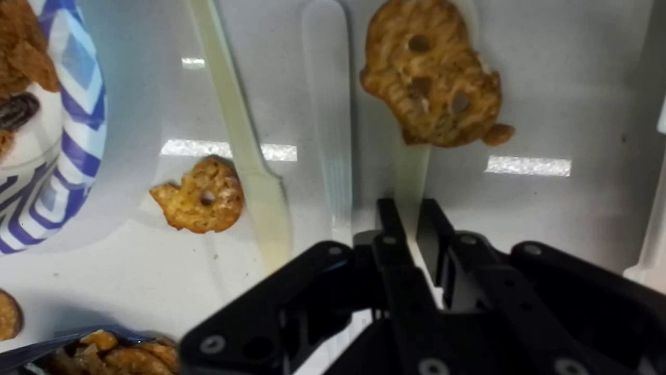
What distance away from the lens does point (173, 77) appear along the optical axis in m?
0.15

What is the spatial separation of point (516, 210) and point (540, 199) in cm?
1.1

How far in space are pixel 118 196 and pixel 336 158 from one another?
10.2 cm

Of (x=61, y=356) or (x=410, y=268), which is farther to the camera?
(x=61, y=356)

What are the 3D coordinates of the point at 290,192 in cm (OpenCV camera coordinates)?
(-2.1, 0.2, 17.1)

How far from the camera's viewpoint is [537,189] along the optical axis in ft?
0.55

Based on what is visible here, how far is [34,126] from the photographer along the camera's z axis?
16.1 cm

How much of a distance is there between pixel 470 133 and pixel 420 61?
32mm

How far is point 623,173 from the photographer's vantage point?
6.42 inches

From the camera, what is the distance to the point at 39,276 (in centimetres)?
19.5

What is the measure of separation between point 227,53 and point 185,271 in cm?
10.8

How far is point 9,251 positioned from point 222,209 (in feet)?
0.26

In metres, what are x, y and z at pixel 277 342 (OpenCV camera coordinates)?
(-0.013, 0.034, 0.085)

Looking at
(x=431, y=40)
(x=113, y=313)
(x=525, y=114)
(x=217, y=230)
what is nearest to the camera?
(x=431, y=40)

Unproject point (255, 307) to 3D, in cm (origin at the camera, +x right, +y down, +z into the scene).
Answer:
(-2.0, 2.9, 9.5)

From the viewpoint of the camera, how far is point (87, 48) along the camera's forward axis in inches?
4.63

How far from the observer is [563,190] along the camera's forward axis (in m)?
0.17

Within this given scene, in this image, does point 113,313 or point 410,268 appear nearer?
point 410,268

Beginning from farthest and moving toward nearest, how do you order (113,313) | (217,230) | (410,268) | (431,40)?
1. (113,313)
2. (217,230)
3. (431,40)
4. (410,268)

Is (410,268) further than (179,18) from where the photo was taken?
No

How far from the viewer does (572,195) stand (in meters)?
0.17

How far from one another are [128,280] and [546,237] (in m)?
0.20

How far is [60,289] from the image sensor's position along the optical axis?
198 mm
